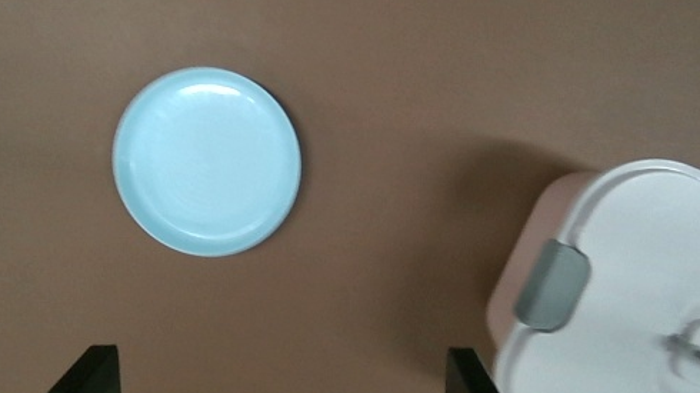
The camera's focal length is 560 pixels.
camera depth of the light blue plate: 56 cm
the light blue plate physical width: 19 cm
